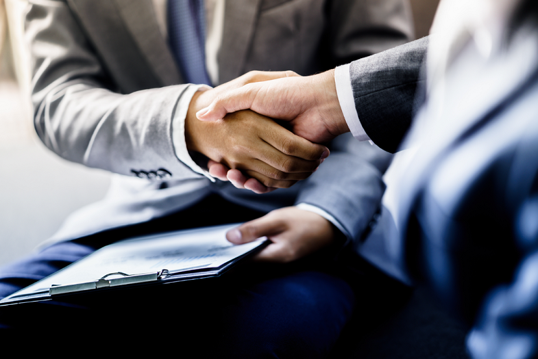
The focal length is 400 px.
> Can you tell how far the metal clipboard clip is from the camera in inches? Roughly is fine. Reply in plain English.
Maybe 15 inches.
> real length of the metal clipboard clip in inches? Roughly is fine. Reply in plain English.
That's around 5 inches.
